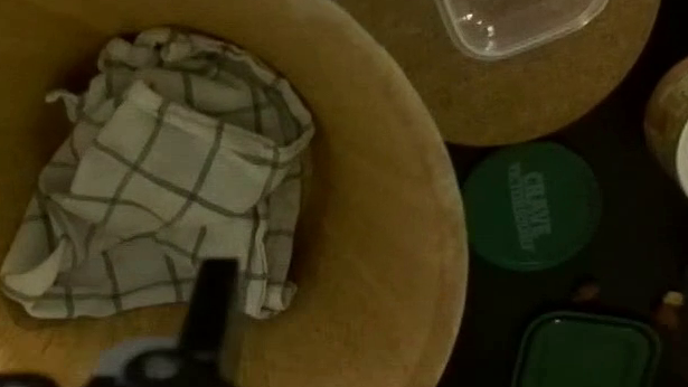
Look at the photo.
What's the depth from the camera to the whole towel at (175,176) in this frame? Looks like 0.454 m.
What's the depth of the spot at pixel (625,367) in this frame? Looks like 0.559 m.
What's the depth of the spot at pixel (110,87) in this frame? Looks like 0.455 m.
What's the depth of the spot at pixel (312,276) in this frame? Looks like 0.491 m.
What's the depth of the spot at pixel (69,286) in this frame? Looks like 0.483 m.
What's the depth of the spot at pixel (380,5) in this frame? Looks like 0.460 m.
